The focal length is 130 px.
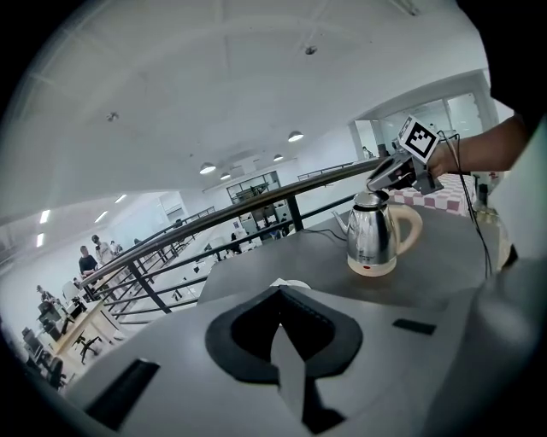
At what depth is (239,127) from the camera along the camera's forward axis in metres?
3.498

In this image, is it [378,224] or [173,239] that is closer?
[378,224]

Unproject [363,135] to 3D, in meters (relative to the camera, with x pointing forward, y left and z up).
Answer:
(3.131, -2.720, 2.669)

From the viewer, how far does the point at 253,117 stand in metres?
3.230

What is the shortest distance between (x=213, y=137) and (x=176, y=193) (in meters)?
2.776

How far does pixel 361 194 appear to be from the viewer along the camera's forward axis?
1.026ft

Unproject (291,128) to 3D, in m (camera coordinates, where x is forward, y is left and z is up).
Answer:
(3.928, -0.547, 3.228)

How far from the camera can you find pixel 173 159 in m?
3.167

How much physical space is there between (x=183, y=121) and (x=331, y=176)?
3.551 meters

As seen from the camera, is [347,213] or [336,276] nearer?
[336,276]

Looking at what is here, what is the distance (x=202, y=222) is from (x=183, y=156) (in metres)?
4.351

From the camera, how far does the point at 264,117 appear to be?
3.320 m

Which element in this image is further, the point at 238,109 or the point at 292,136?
the point at 292,136

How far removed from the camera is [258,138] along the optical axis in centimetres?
419.6

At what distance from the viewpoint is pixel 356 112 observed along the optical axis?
8.958ft

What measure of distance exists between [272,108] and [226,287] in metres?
4.327

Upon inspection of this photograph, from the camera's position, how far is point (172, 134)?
2330 mm

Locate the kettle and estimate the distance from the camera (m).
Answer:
[373, 230], 0.283 m
